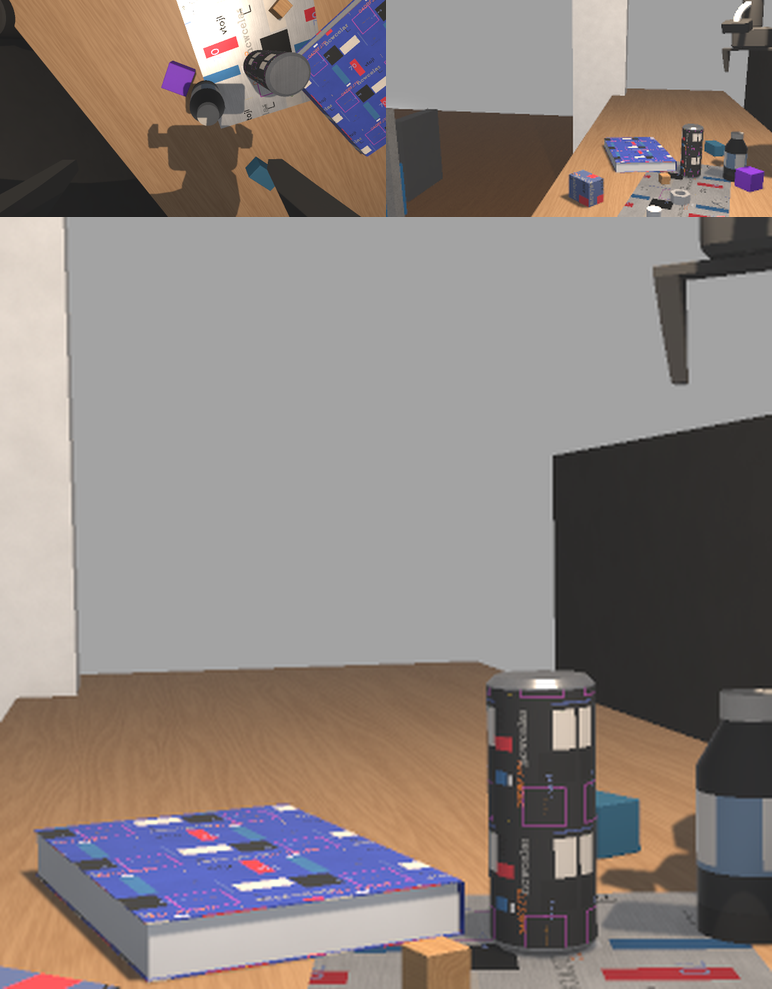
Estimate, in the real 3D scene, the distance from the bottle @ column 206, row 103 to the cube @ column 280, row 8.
About 0.198 m, straight-line.

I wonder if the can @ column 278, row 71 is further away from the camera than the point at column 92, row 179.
no

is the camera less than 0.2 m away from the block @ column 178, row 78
no

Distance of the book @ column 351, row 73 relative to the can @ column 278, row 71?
0.196 m

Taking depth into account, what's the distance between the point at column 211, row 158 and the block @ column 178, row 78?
Roughly 0.195 m in a straight line.

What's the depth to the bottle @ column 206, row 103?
The bottle @ column 206, row 103 sits about 0.265 m away.

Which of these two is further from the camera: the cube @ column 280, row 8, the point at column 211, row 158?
The point at column 211, row 158 is further.

